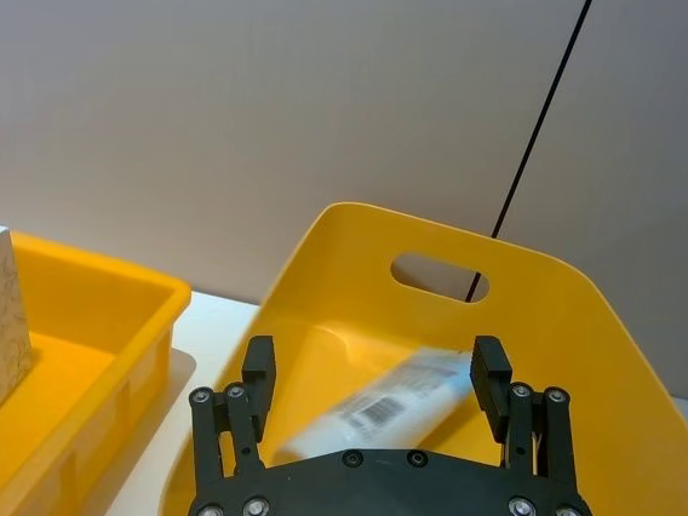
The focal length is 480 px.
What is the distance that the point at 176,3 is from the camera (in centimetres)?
31.9

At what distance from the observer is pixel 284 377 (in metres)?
0.36

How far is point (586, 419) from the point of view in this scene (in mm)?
294

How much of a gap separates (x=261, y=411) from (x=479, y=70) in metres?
0.28

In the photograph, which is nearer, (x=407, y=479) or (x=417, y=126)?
(x=407, y=479)

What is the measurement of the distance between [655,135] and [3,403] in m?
0.47

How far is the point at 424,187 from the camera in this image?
0.37 meters

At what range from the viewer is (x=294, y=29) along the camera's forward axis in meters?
0.32

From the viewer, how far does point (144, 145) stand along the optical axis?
0.37 meters

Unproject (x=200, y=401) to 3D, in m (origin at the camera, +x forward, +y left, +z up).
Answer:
(0.145, 0.044, -0.044)

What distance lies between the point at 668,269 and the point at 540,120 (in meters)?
0.17

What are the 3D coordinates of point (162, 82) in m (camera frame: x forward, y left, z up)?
(0.345, 0.132, 0.127)

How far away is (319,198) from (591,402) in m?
0.24

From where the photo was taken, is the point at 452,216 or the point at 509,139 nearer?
the point at 509,139

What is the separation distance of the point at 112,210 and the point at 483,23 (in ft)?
1.05

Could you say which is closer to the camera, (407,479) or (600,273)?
(407,479)

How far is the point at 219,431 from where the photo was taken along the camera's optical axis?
0.472 feet

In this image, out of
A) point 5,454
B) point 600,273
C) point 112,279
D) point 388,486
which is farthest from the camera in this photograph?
point 600,273

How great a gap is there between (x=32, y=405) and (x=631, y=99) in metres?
0.44

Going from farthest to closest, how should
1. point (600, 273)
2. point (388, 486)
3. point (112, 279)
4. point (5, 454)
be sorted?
1. point (600, 273)
2. point (112, 279)
3. point (5, 454)
4. point (388, 486)

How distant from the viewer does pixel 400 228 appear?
36.9 cm

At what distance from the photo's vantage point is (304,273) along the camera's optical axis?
33.9cm

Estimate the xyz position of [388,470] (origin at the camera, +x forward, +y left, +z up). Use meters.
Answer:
(0.117, -0.011, -0.053)
